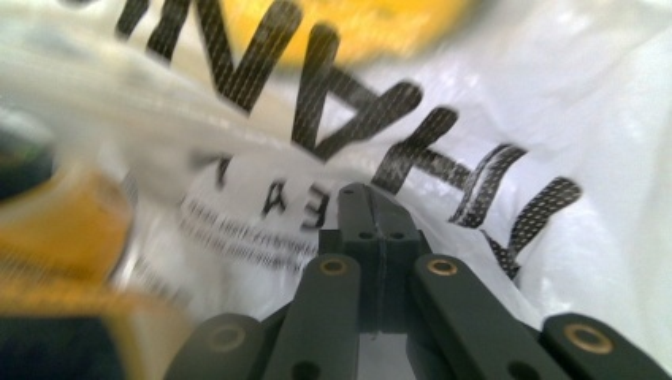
Q1. Where in the image do you see the bag, and how far from the camera (in centimetres)? If something is missing from the image, reply "n/a".
A1. (x=357, y=87), 13 cm

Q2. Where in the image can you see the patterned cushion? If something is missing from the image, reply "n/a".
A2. n/a

Q3. The surface at (x=397, y=212) and the surface at (x=89, y=138): distance? Use centimetres. Roughly is fine. Digits only.
A3. 12

Q4. How much distance separates the camera from the surface at (x=246, y=287)? Use centimetres. Roughly is fine. Digits only.
A4. 13

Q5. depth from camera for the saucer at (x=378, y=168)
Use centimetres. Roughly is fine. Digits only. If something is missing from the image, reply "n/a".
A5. n/a

